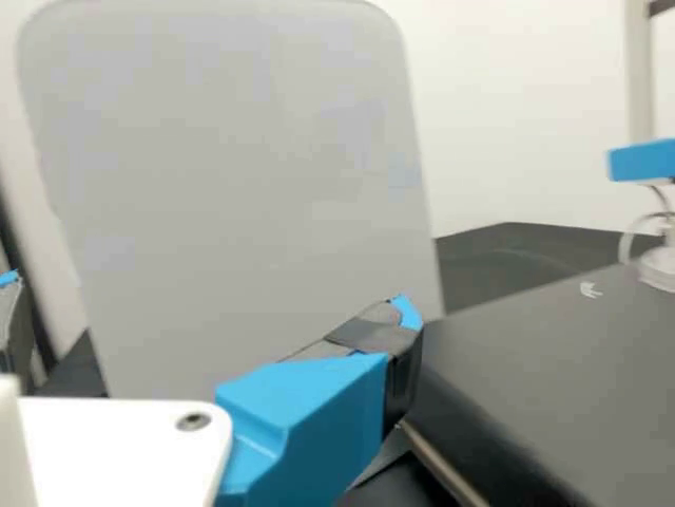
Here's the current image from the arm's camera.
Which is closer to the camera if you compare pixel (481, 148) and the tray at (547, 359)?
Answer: The tray at (547, 359).
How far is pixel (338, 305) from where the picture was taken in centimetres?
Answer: 32.1 cm.
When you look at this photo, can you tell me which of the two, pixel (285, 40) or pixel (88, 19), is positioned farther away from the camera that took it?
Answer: Pixel (285, 40).
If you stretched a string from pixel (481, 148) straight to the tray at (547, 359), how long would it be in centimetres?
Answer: 80.9 cm.
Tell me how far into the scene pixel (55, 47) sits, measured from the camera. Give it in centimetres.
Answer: 24.5 cm.
